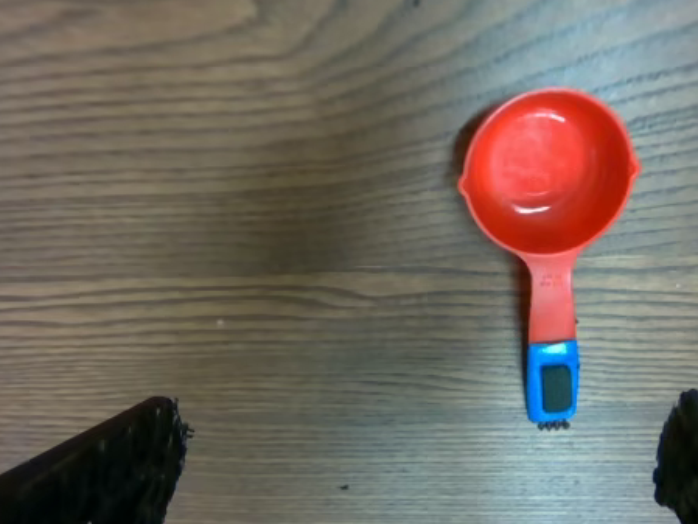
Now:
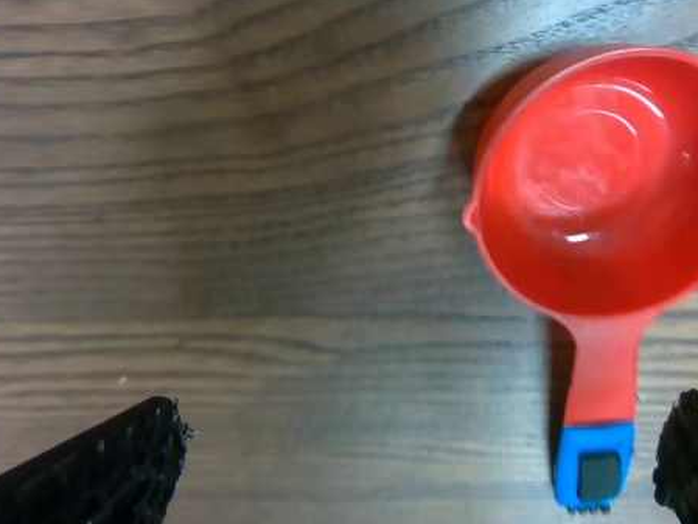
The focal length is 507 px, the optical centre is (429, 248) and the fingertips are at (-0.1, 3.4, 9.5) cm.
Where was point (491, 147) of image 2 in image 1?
[472, 147]
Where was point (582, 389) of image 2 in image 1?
[537, 312]
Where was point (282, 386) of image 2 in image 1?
[332, 327]
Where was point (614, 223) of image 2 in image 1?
[556, 201]
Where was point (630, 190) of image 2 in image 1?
[564, 180]
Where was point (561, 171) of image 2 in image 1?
[521, 169]
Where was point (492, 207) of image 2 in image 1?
[476, 185]
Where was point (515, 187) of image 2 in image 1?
[491, 178]
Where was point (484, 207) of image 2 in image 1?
[471, 182]
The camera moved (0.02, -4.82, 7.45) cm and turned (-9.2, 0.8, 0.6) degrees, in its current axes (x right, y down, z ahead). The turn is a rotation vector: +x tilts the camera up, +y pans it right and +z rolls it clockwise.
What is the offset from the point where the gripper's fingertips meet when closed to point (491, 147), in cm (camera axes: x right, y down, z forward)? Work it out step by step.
In image 1: (472, 147)
Lens distortion: small
Corrected for the turn = (472, 147) rotated by (9.2, -0.8, -0.6) degrees = (465, 59)
Parallax in y = 59 - 147 = -88 px
Pixels from centre = 59 - 248 = -189 px
Depth = (focal length * move down - pixels from centre * move ahead) / parallax = (507 * (-4.82) - (-189) * 7.45) / (-88) = (-2443.74 - (-1408.05)) / (-88) = -1035.69 / (-88) = 11.8 cm
Right of the camera = (x - centre x) * depth / focal length = (491 - 429) * 11.8 / 507 = 1.4 cm
Down from the camera = (y - centre y) * depth / focal length = (147 - 248) * 11.8 / 507 = -2.4 cm
From the fingertips = (right, down, depth) - fingertips = (1.4, -2.4, 11.8) - (-0.1, 3.4, 9.5) = (1.5, -5.8, 2.3) cm
Would closing now pinch that exact spot? no
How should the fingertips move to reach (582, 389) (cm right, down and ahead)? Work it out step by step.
In image 1: (537, 312)
Lens distortion: small
Corrected for the turn = (537, 312) rotated by (9.2, -0.8, -0.6) degrees = (529, 229)
Parallax in y = 229 - 389 = -160 px
Pixels from centre = 229 - 248 = -19 px
Depth = (focal length * move down - pixels from centre * move ahead) / parallax = (507 * (-4.82) - (-19) * 7.45) / (-160) = (-2443.74 - (-141.55)) / (-160) = -2302.19 / (-160) = 14.4 cm
Right of the camera = (x - centre x) * depth / focal length = (582 - 429) * 14.4 / 507 = 4.3 cm
Down from the camera = (y - centre y) * depth / focal length = (389 - 248) * 14.4 / 507 = 4.0 cm
From the fingertips = (right, down, depth) - fingertips = (4.3, 4.0, 14.4) - (-0.1, 3.4, 9.5) = (4.4, 0.6, 4.9) cm
Would closing now pinch that exact spot? no
